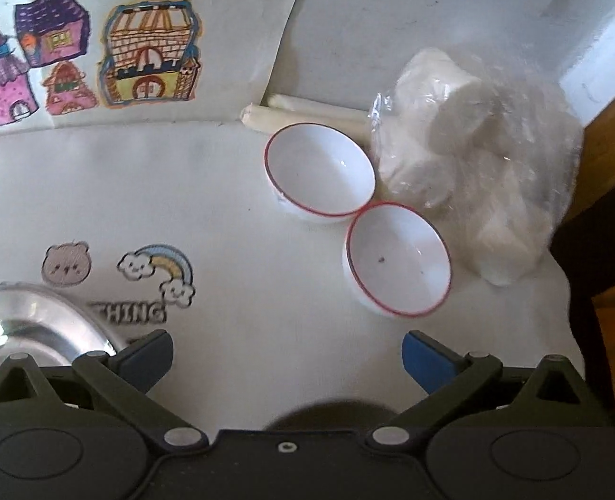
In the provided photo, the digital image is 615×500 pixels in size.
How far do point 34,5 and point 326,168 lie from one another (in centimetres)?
27.7

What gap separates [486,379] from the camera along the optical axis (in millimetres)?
81

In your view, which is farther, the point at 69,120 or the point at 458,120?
the point at 69,120

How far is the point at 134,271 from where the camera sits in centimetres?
22.9

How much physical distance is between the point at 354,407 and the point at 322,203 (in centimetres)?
16.9

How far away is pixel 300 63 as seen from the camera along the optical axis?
27.5cm

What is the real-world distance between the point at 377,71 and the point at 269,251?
0.192 meters

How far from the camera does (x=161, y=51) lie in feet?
0.746

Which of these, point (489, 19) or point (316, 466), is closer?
point (316, 466)

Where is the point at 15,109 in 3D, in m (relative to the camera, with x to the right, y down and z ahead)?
(-0.257, -0.126, 0.216)

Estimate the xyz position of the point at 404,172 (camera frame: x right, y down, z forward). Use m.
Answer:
(0.078, -0.061, 0.270)

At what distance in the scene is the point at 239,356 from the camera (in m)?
0.227

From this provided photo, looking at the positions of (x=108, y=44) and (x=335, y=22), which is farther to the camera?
(x=335, y=22)

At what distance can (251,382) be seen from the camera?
0.222 meters

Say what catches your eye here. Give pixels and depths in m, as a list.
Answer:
- steel plates (23,325): 0.167 m
- white tablecloth (236,206): 0.275 m

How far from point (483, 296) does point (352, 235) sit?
0.158m

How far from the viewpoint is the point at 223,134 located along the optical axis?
30.1 cm

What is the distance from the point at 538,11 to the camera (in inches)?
8.99
